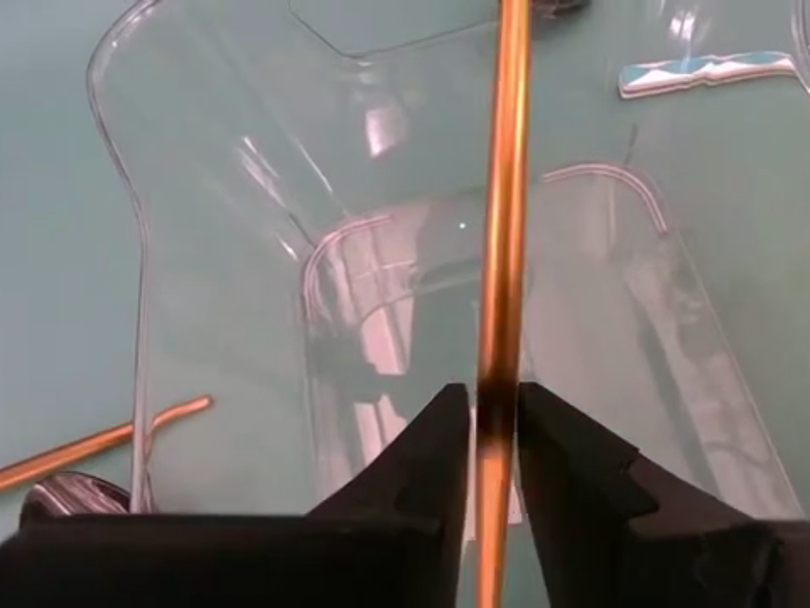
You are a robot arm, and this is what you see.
Prompt: Determine the left-right offset of the silver spoon located at <664, 76> from the fingertips.
a: 0.087 m to the left b: 0.087 m to the right
Response: b

Prompt: What is the projected distance from the fingertips to the silver spoon located at <664, 76> along the approach direction?
a: 0.350 m b: 0.236 m c: 0.159 m d: 0.108 m
Response: c

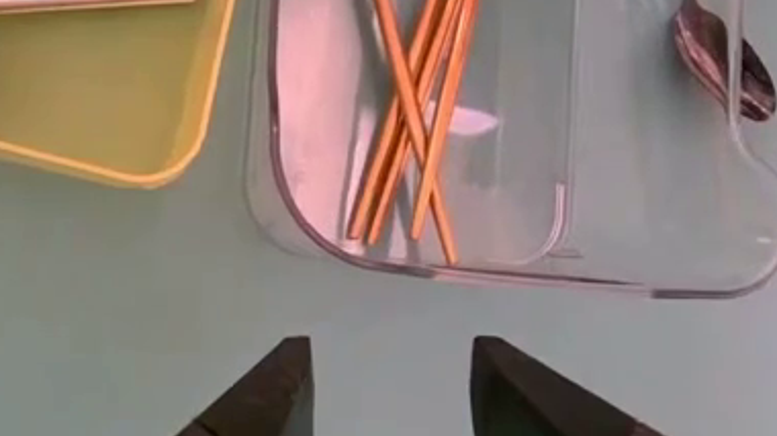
Prompt: Determine the left-right offset of the yellow tray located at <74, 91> from the fingertips.
a: 0.104 m to the right b: 0.104 m to the left
Response: b

Prompt: What is the projected distance from the fingertips to the yellow tray along the approach direction?
a: 0.330 m b: 0.696 m c: 0.074 m d: 0.156 m
Response: d

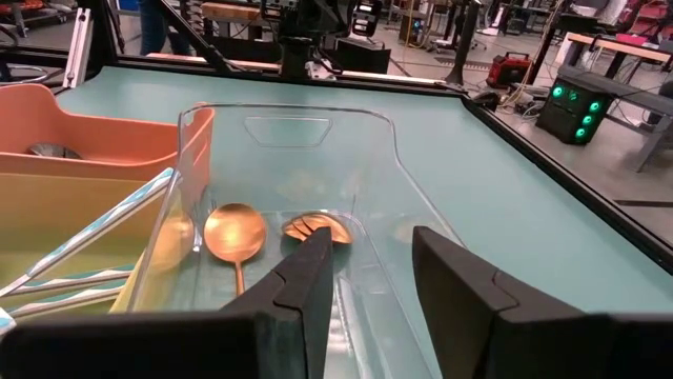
Prompt: Determine the left-right offset of the orange tray located at <124, 147> from the fingertips.
a: 0.242 m to the left b: 0.242 m to the right
Response: a

Prompt: What is the projected distance from the fingertips to the blue-and-white diamond-patterned handle located at <150, 191> along the approach direction?
a: 0.124 m b: 0.084 m
Response: a

